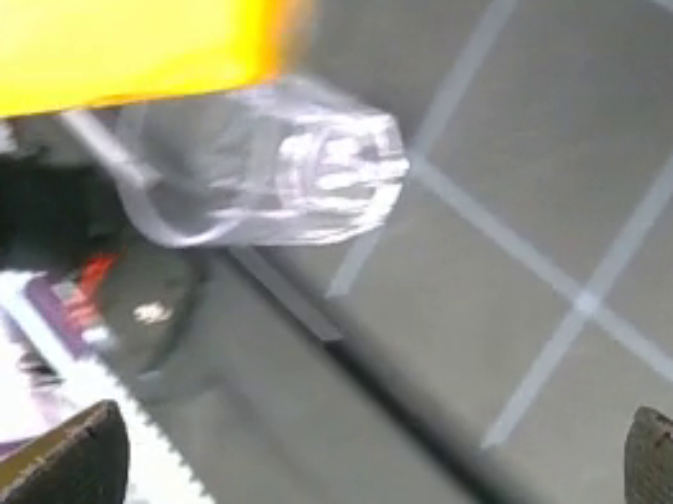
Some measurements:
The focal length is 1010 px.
Say the depth of pixel [566, 93]. In m, please.
0.387 meters.
Say the depth of pixel [11, 52]. In m, please.
0.180 meters.
Say the depth of pixel [72, 21]. In m, please.
0.176 meters.
Say the depth of pixel [167, 461]. In m, please.
0.519 meters.
Say the depth of pixel [339, 395]. In m, please.
0.448 meters.
Say the depth of pixel [341, 116]. In m, please.
0.455 meters.
Let me know whether pixel [142, 443] is farther from the camera than 0.9 meters. Answer yes or no.
No.
What's the as-the-crow-flies distance from pixel [11, 52] to pixel [142, 443], in m?
It's about 0.381 meters.
